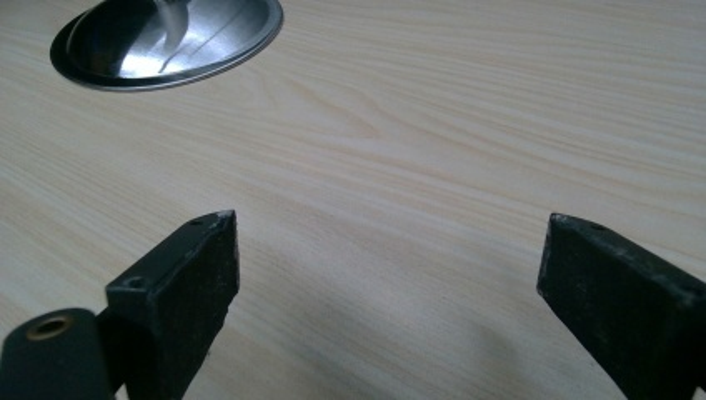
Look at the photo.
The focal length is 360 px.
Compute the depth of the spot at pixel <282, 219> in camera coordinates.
Its depth is about 0.147 m.
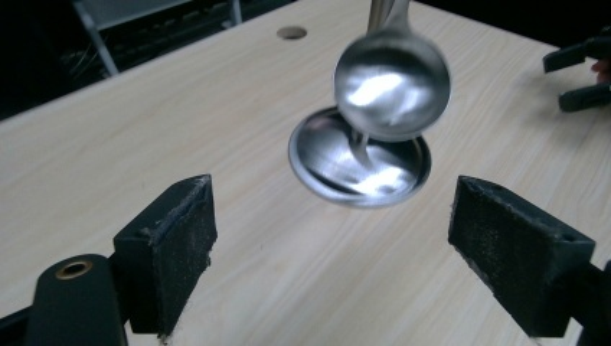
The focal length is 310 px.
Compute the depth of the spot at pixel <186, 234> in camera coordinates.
Its depth is about 0.075 m.
